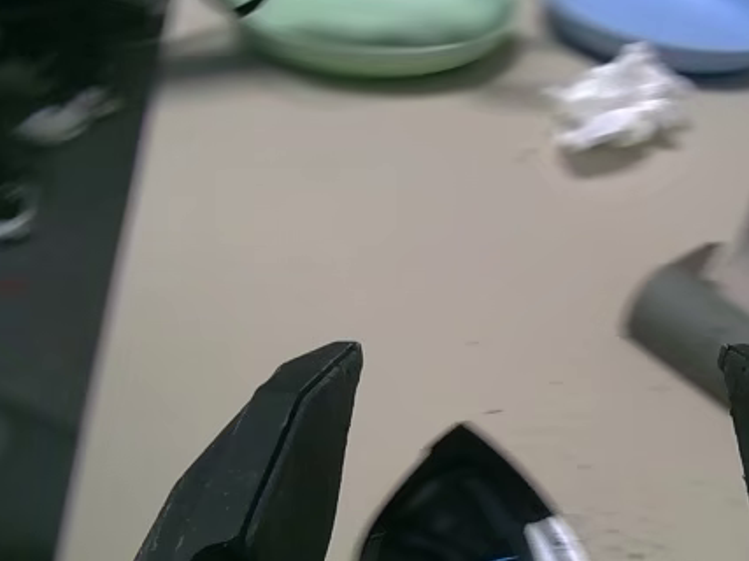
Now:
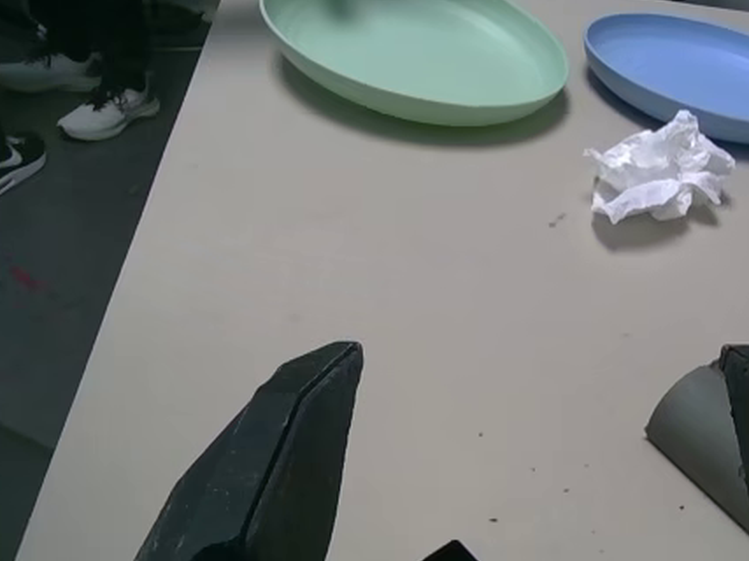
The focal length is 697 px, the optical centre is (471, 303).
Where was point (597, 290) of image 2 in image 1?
[567, 212]
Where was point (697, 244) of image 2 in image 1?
[658, 164]
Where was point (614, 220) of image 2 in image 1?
[578, 149]
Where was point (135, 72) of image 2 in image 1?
[92, 70]
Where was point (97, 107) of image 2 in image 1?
[58, 109]
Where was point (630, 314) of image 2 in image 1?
[600, 231]
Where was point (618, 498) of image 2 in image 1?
[600, 386]
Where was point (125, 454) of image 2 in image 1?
[149, 385]
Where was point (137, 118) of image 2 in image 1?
[100, 116]
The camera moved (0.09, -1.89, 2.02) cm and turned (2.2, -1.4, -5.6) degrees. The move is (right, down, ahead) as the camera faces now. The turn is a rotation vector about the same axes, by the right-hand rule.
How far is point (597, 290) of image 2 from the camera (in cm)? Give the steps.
Same point in image 1: (567, 212)
Lens distortion: small
Without the rotation = (567, 212) rotated by (-2.2, 1.4, 5.6) degrees = (591, 249)
Shift in y = 249 - 290 = -41 px
Pixels from centre = 249 - 303 = -54 px
Depth = (focal length * move down - pixels from centre * move ahead) / shift = (697 * (-1.89) - (-54) * 2.02) / (-41) = (-1317.33 - (-109.08)) / (-41) = -1208.25 / (-41) = 29.5 cm
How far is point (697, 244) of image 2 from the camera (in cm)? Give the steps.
Same point in image 1: (658, 164)
Lens distortion: small
Without the rotation = (658, 164) rotated by (-2.2, 1.4, 5.6) degrees = (687, 210)
Shift in y = 210 - 244 = -34 px
Pixels from centre = 210 - 303 = -93 px
Depth = (focal length * move down - pixels from centre * move ahead) / shift = (697 * (-1.89) - (-93) * 2.02) / (-34) = (-1317.33 - (-187.86)) / (-34) = -1129.47 / (-34) = 33.2 cm
